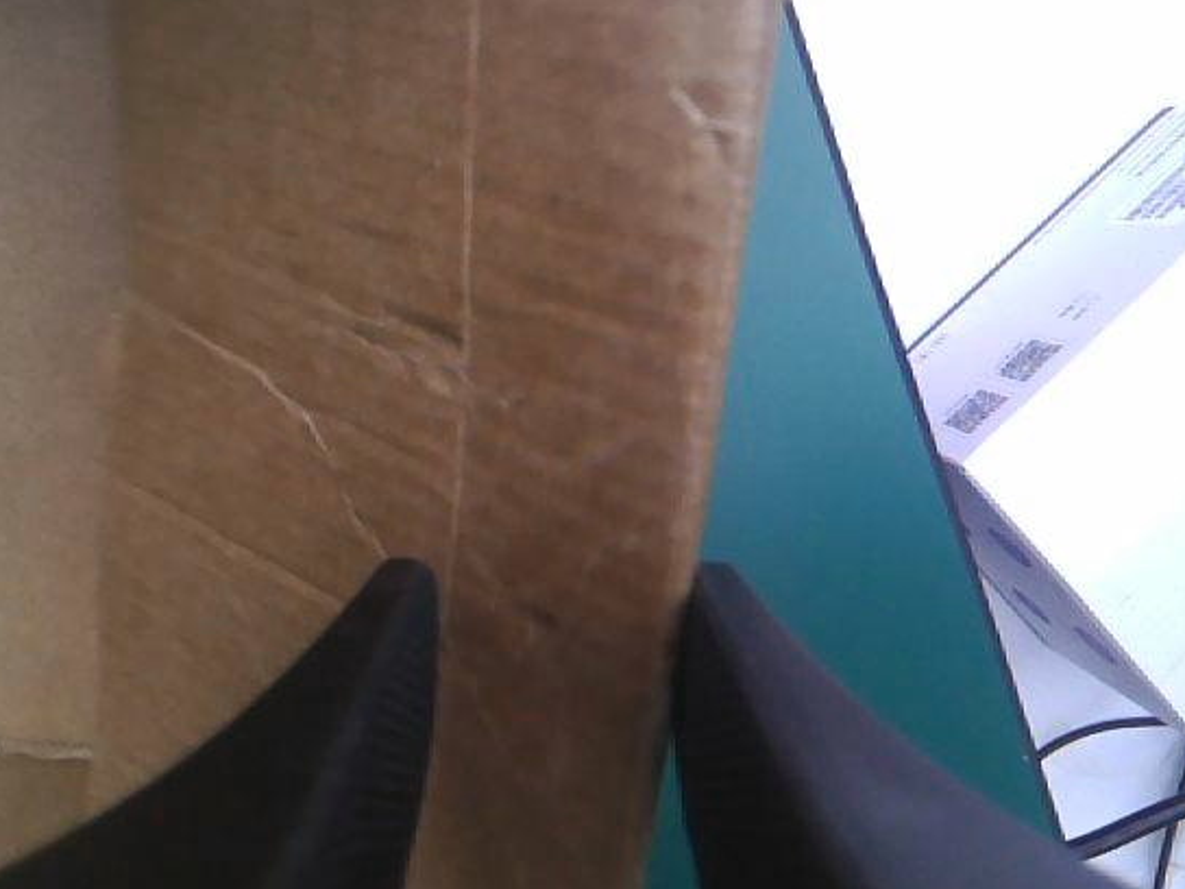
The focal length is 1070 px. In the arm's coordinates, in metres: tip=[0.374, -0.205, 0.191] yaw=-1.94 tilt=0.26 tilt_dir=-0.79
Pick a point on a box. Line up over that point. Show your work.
Box: at (1081, 384)
Going straight down, the gripper lands at: (556, 639)
Offset right in the image ~ 0.143 m
Offset up in the image ~ 0.010 m
Image right, in the arm's axes = (cos(yaw), sin(yaw)) = (cos(-1.94), sin(-1.94)) = (-0.361, -0.933)
Image up, in the arm's axes = (-sin(yaw), cos(yaw)) = (0.933, -0.361)
Move = offset right * image right + offset up * image up = 0.143 * (-0.361, -0.933) + 0.010 * (0.933, -0.361) = (-0.042, -0.137) m
New position = tip + move = (0.374, -0.205) + (-0.042, -0.137) = (0.332, -0.342) m
Length of the move = sqrt((-0.042)**2 + (-0.137)**2) = 0.143 m
Already lined up (within 0.02 m)? 0.143 >= 0.02, so no
